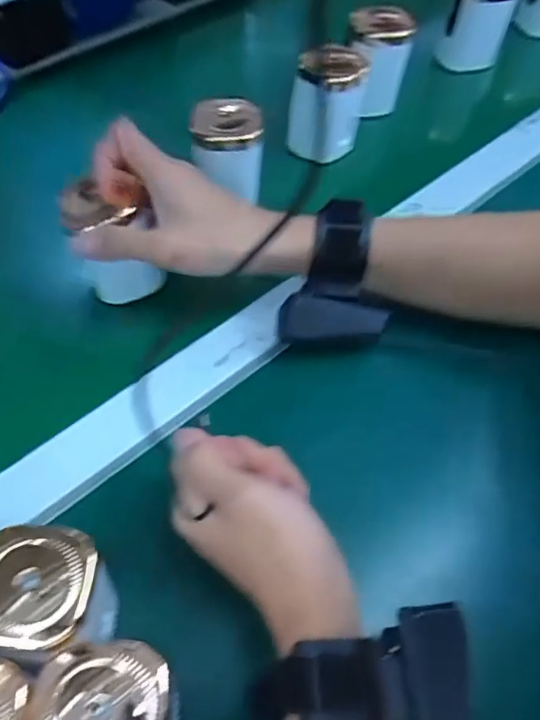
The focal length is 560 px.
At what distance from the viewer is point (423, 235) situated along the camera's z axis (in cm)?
39.1

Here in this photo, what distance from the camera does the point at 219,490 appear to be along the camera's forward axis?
0.26 m

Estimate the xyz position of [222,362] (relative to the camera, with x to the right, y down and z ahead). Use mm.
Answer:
(-35, 5, 389)

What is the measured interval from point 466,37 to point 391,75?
0.462 feet

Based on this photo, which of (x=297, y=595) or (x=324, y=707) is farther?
(x=297, y=595)

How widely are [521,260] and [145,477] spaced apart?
0.28 meters

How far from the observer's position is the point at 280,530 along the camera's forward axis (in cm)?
24.2

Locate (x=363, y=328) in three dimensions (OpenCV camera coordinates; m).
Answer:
(0.059, -0.016, 0.392)

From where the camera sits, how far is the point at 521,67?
757 millimetres

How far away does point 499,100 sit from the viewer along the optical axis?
75.8 centimetres

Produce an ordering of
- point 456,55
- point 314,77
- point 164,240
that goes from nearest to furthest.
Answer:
point 164,240, point 314,77, point 456,55

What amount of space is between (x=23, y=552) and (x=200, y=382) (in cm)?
17.9

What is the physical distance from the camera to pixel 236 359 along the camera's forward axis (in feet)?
1.28

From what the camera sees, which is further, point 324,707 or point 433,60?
point 433,60

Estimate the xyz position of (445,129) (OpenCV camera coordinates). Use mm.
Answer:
(198, -258, 741)

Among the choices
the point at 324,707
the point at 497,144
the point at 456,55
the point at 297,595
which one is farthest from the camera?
the point at 456,55

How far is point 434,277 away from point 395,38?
11.27 inches

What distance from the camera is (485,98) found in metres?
0.74

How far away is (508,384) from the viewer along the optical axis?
409 mm

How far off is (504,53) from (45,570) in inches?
29.65

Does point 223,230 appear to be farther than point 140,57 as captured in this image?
No

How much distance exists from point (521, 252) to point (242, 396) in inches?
7.86

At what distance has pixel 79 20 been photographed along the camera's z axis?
2.126 ft
